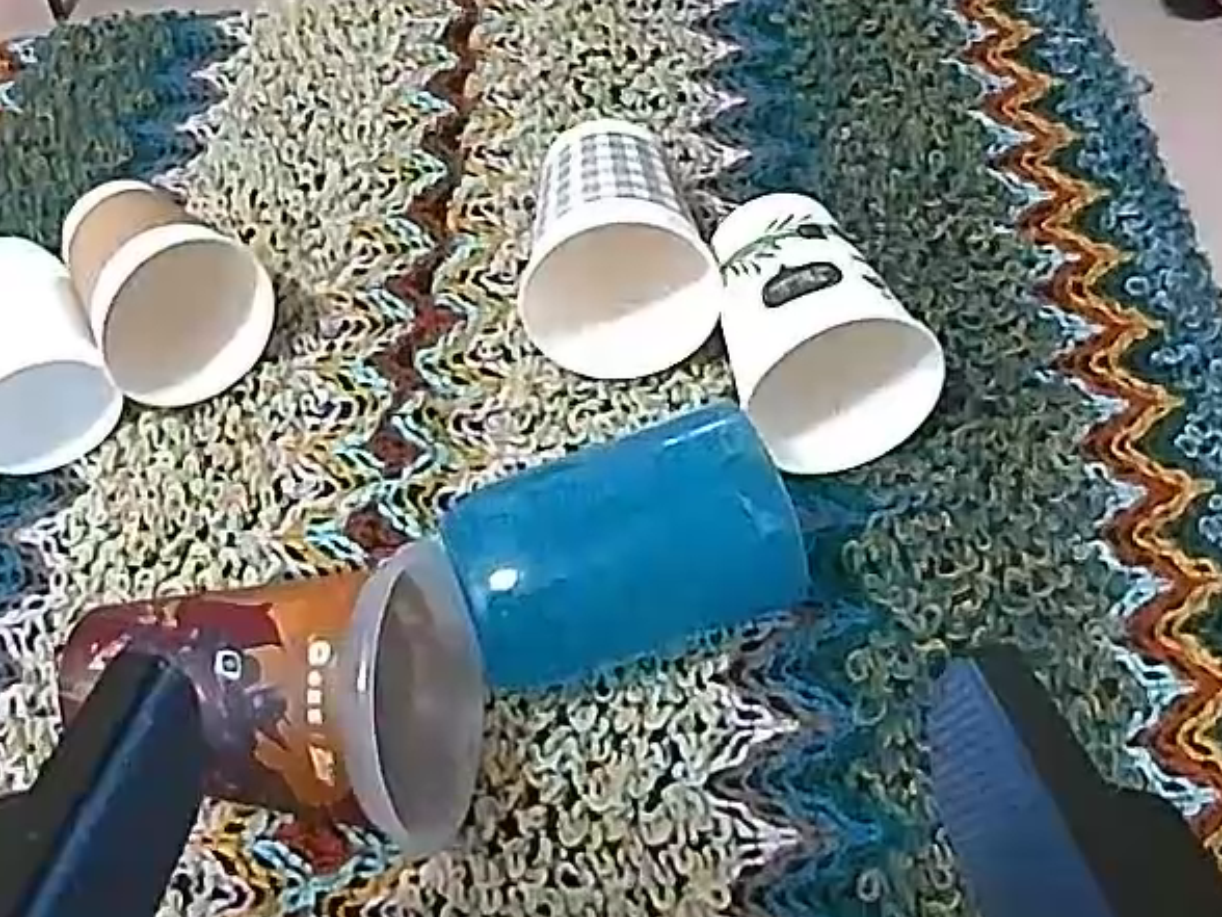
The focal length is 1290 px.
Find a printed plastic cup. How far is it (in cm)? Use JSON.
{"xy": [836, 371], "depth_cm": 41.7}
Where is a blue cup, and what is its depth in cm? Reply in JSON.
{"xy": [628, 549], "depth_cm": 36.4}
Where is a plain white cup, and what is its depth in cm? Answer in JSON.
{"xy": [15, 352], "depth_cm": 43.6}
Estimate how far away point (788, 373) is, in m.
0.406
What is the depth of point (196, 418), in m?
0.477
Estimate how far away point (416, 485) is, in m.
0.444
